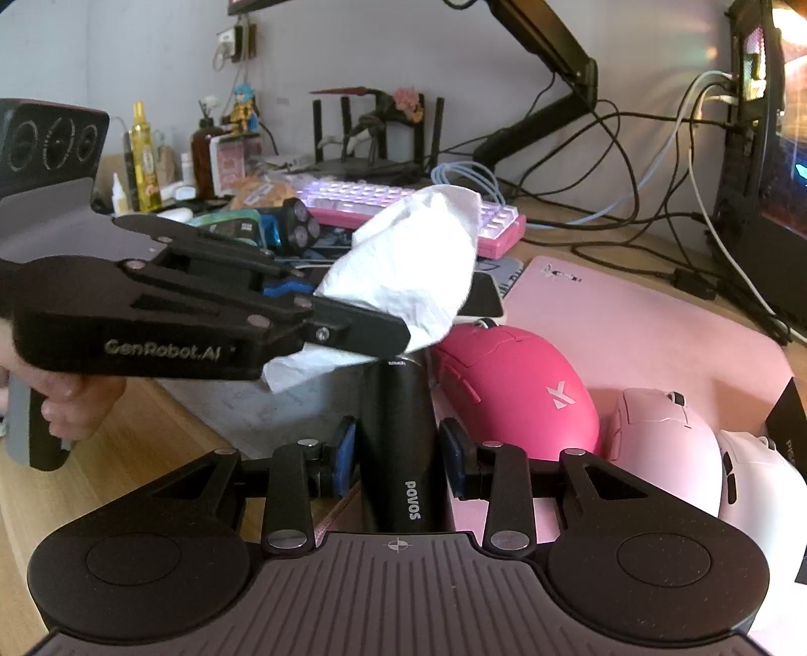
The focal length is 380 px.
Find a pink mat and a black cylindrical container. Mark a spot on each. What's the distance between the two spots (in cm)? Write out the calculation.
Pink mat: pixel (630, 313), depth ≈ 27.0 cm
Black cylindrical container: pixel (398, 428), depth ≈ 11.5 cm
Offset across the image ≈ 19.7 cm
Depth offset = 27.0 - 11.5 = 15.5 cm
Distance = √(offset across the image² + depth offset²) = √(19.7² + 15.5²) = 25.1 cm
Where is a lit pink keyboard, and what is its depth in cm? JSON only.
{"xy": [362, 202], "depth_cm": 41.1}
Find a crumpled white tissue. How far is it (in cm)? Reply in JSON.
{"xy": [408, 273], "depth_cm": 13.9}
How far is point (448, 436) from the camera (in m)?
0.108
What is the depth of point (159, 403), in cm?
18.1
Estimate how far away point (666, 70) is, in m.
0.350
